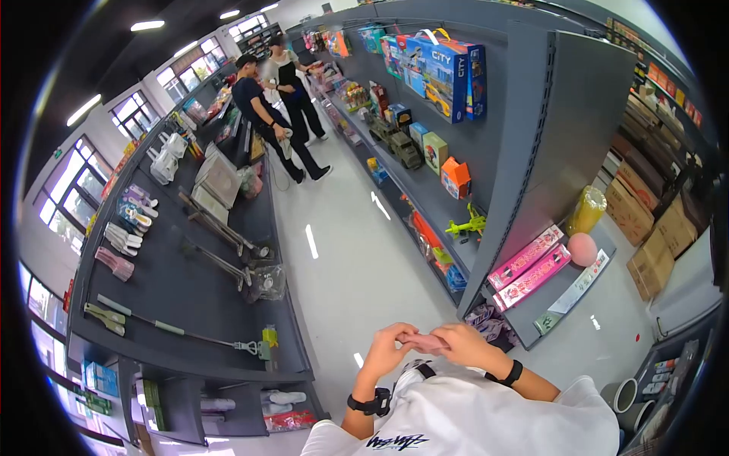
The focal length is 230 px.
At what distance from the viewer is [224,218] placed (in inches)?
71.84

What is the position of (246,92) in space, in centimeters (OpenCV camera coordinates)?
(-107.3, -118.4, 147.3)

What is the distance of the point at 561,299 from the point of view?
2.062 ft

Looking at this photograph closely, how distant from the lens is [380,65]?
4.442ft

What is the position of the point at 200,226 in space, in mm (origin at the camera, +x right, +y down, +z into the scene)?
(-1357, -57, 1461)

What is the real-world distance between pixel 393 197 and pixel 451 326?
158.5cm

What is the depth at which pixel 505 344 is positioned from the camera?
3.913ft

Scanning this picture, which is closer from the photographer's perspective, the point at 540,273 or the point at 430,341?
the point at 430,341

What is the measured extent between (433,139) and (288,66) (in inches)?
85.62

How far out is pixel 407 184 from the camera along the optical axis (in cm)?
142.7

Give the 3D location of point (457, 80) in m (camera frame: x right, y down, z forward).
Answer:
(0.281, -0.510, 0.621)

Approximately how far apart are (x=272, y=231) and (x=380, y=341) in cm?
211.8

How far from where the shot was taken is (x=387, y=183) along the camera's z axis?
2035 mm

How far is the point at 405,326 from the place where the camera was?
47.8 centimetres

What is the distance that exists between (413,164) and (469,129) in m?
0.522

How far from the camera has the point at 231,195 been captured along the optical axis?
2.006m

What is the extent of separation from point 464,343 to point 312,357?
1514mm

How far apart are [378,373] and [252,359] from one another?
4.297ft

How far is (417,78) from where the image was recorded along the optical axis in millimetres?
785
